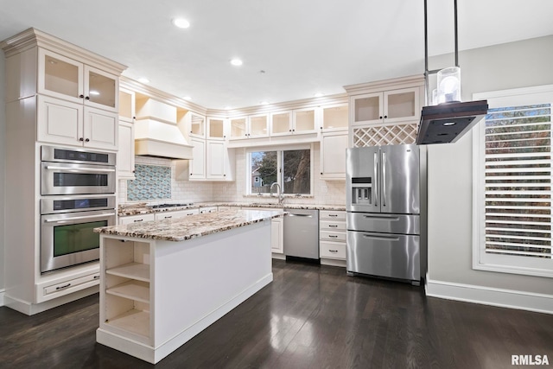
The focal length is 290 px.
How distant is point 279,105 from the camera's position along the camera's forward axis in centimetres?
505

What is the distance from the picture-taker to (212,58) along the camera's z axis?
3.23 metres

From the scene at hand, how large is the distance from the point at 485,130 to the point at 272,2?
2.50 m

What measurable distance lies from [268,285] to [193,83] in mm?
2905

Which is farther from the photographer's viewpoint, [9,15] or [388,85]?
[388,85]

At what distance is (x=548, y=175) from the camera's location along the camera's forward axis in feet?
9.17

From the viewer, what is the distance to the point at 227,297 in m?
2.78

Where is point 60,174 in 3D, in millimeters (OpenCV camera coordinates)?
(-2164, -104, 2873)

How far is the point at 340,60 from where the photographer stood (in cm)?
329

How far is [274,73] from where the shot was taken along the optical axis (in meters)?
3.69

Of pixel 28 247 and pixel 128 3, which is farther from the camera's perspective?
pixel 28 247

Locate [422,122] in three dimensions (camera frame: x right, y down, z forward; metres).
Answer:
(0.87, -0.37, 1.71)

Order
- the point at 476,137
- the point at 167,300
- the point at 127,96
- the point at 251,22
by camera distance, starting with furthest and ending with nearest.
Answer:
the point at 127,96 > the point at 476,137 > the point at 251,22 > the point at 167,300

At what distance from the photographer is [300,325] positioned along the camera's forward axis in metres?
2.52

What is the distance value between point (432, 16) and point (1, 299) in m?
4.92

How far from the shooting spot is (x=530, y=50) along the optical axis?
287 cm

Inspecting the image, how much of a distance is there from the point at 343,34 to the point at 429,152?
63.6 inches

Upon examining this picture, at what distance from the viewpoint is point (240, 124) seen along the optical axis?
5.51 m

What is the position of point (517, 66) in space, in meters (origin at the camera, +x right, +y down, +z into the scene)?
(2.46, -1.20, 2.92)

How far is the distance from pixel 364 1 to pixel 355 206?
2434 mm

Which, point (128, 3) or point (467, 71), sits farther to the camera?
point (467, 71)

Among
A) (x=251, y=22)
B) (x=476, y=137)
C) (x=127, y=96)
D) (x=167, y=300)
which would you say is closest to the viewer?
(x=167, y=300)

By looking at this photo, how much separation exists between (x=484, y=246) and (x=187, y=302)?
300 centimetres
